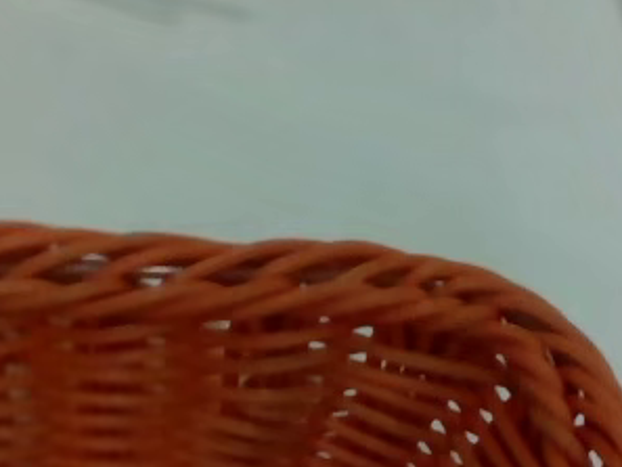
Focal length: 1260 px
Quick one: depth of the table at pixel x=260, y=28? Round it.

About 47 centimeters.

Quick one: depth of the surface at x=246, y=386? Round it.

About 22 centimeters.

Quick one: depth of the surface at x=162, y=109? Round it.

About 42 centimeters.

Quick one: depth of the surface at x=491, y=233? Round it.

About 43 centimeters.

Quick one: depth of the surface at x=216, y=45? Round it.

About 46 centimeters.

Quick one: depth of the surface at x=145, y=105? Round it.

About 42 centimeters.

Please tell me the depth of the surface at x=112, y=208 as seen from the camera. Round it.

About 38 centimeters.

